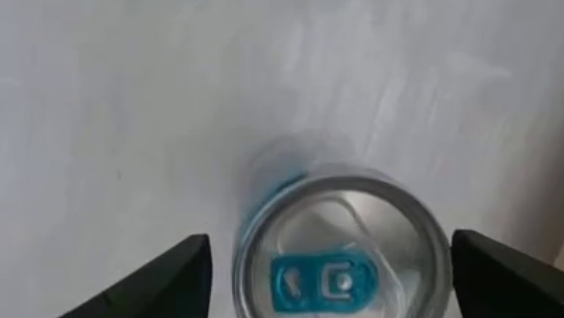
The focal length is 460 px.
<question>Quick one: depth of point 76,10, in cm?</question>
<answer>~22.5 cm</answer>
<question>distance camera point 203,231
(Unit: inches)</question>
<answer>~9.3 in</answer>
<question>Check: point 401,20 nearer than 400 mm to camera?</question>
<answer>Yep</answer>
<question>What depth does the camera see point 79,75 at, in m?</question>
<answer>~0.227 m</answer>
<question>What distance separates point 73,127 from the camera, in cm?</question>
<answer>~22.9 cm</answer>
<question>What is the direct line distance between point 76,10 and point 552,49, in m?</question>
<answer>~0.244 m</answer>
